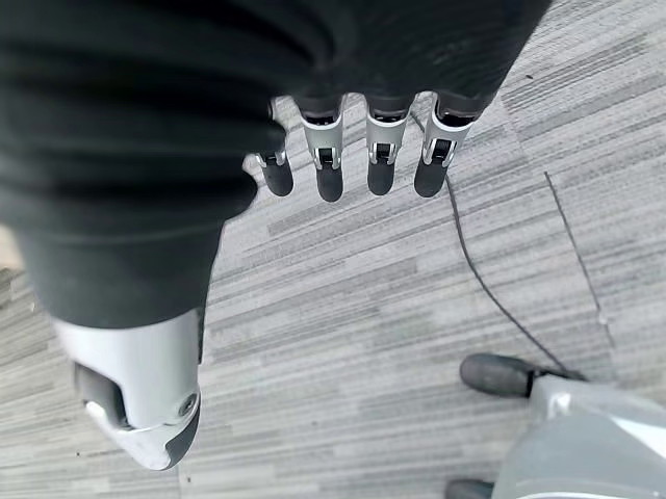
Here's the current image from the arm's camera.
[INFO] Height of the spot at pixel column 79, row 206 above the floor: 61.7 cm
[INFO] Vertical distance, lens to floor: 64.9 cm
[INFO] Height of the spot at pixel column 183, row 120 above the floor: 61.3 cm
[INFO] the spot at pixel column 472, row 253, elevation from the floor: 0.0 cm
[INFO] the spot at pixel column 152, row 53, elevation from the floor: 62.0 cm
